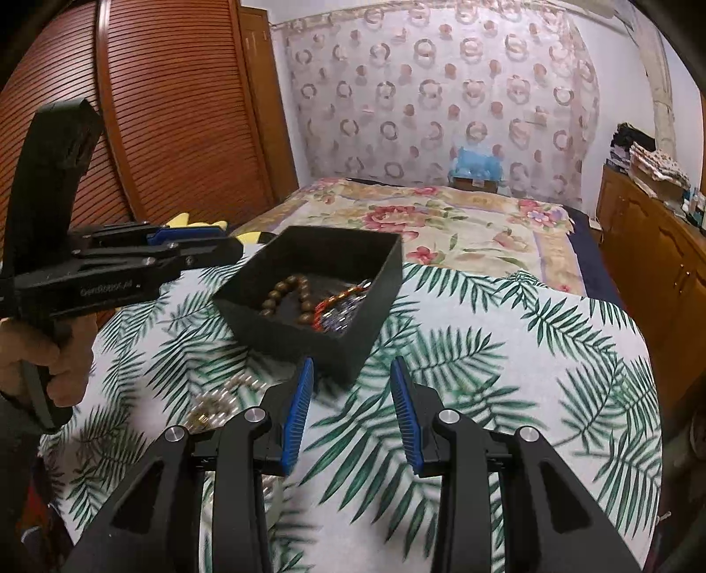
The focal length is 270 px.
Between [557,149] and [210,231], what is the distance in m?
2.06

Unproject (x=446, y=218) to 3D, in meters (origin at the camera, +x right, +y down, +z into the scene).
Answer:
(0.382, -0.318, 1.013)

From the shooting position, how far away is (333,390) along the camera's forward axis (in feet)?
0.64

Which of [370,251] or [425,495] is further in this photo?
[370,251]

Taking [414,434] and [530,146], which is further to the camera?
[530,146]

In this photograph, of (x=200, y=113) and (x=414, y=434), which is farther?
(x=200, y=113)

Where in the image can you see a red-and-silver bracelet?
(342, 306)

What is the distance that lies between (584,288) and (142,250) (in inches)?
37.61

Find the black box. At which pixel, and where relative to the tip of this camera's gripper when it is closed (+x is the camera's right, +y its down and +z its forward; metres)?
(375,304), offset (0.017, -0.031, 0.073)

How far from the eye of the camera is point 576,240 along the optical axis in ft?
2.62

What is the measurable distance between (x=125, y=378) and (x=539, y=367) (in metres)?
0.41

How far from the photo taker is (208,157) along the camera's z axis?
931mm

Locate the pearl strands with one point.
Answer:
(216, 403)

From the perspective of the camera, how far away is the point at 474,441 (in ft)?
0.21

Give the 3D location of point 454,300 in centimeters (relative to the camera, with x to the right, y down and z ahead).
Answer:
(9.9, 0.3, 24.9)

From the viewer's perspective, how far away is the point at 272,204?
137.9 centimetres

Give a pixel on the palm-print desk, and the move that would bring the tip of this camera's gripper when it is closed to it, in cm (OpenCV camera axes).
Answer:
(507, 352), offset (12.6, 0.9, 6.4)

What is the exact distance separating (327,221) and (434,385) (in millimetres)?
1024

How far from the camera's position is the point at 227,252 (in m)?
0.16

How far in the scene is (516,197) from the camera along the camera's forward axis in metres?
1.60

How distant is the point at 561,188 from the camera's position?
4.487ft
